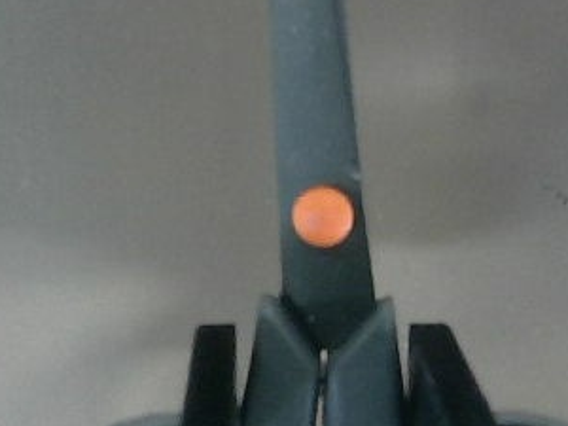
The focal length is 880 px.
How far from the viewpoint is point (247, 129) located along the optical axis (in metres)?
0.212

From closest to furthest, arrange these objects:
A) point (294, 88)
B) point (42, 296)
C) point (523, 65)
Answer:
1. point (294, 88)
2. point (523, 65)
3. point (42, 296)

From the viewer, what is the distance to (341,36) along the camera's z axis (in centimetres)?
14.1

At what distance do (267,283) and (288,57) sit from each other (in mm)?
92

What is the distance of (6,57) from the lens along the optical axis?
8.26 inches

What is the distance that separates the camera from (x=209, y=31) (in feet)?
0.674

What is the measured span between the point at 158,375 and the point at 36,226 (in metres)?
0.050

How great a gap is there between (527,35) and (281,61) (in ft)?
0.275

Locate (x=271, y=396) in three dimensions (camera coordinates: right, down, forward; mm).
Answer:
(-2, 30, 145)

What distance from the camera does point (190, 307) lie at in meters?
0.227

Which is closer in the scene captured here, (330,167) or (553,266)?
(330,167)

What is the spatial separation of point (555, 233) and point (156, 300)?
101 millimetres

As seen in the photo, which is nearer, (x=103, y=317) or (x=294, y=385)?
(x=294, y=385)

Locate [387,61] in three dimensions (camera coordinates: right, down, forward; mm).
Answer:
(24, -36, 206)

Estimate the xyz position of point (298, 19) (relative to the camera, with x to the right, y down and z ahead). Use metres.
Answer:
(0.002, -0.032, 0.141)

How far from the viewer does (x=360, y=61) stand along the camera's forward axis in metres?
0.206

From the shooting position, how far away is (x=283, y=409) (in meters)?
0.145

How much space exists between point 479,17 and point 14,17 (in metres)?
0.111

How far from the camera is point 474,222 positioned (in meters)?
0.217

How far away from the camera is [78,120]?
214mm

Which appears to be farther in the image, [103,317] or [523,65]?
[103,317]

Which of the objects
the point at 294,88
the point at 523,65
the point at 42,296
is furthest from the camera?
the point at 42,296

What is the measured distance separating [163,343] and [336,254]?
0.097 m
